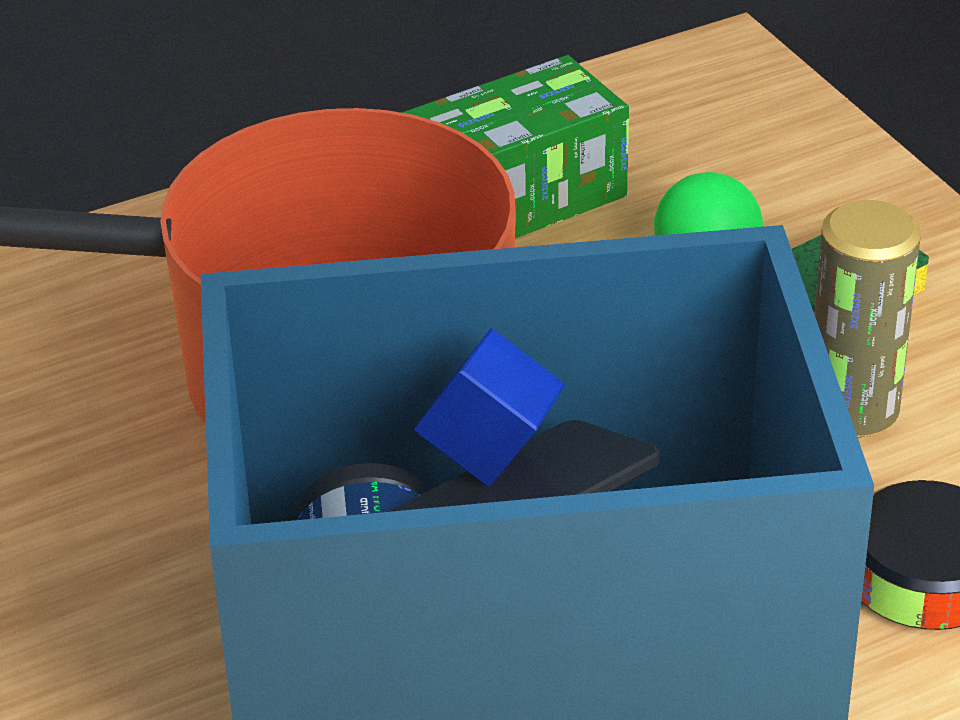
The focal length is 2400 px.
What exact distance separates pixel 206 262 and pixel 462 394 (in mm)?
299

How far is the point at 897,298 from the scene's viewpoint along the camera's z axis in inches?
51.27

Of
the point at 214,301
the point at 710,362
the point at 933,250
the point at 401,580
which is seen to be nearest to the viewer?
the point at 401,580

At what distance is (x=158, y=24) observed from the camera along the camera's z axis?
3.07m

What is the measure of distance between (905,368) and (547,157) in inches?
10.20

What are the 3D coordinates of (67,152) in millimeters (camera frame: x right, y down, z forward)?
(-490, -247, 2853)

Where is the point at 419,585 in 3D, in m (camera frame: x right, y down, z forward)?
(-0.028, 0.103, 1.094)

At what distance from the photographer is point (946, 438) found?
1.36 m

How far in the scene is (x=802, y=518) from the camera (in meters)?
1.09

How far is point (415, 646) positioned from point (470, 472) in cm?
12.0

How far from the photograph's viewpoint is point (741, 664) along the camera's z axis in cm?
115.2

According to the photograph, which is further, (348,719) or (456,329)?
(456,329)

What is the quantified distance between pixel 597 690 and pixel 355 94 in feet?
6.10

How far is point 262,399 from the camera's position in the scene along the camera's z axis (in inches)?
49.59

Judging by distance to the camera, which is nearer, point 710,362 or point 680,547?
point 680,547

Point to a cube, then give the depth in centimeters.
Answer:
(490,408), 118.6 centimeters

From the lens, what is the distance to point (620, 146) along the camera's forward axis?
152.2cm

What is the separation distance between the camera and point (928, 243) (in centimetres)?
150.6
